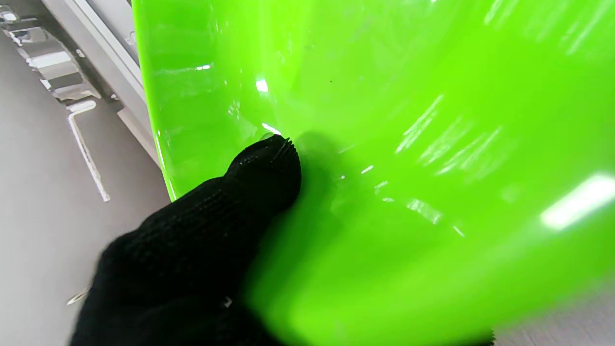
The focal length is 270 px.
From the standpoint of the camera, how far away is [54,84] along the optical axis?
0.301m

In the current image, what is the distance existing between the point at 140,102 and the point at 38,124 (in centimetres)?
10.4

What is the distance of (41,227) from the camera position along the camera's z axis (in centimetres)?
25.1

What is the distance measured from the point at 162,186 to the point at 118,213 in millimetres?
55

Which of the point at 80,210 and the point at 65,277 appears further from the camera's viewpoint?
the point at 80,210

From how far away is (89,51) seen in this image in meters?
0.332

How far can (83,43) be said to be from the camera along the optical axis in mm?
332

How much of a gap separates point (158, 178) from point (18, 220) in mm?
131

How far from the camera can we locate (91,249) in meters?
0.265

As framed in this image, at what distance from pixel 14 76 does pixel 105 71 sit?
0.087 metres

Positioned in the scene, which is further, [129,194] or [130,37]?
[130,37]

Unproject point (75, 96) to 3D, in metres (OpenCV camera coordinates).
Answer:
(-0.274, -0.090, 0.307)

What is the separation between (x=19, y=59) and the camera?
29.3 centimetres

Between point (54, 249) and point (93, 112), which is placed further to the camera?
point (93, 112)

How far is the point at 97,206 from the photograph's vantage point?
11.04 inches

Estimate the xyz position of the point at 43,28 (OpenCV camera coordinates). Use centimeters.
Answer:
(-32.2, -17.7, 31.7)

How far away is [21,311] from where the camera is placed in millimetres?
225

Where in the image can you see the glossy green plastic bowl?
(386, 143)
